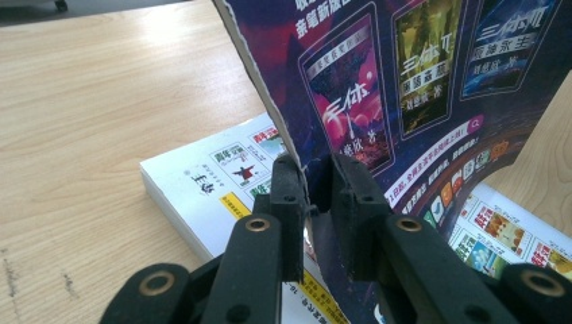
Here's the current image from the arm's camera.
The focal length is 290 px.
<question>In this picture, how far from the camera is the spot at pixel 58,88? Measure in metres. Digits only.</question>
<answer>0.246</answer>
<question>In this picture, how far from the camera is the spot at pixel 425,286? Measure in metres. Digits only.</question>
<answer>0.050</answer>
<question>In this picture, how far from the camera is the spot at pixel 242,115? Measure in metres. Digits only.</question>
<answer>0.258</answer>
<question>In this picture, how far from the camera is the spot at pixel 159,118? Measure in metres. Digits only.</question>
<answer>0.241</answer>
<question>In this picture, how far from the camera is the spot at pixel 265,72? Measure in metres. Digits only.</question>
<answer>0.074</answer>
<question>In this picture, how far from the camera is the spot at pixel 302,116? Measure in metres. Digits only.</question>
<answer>0.086</answer>
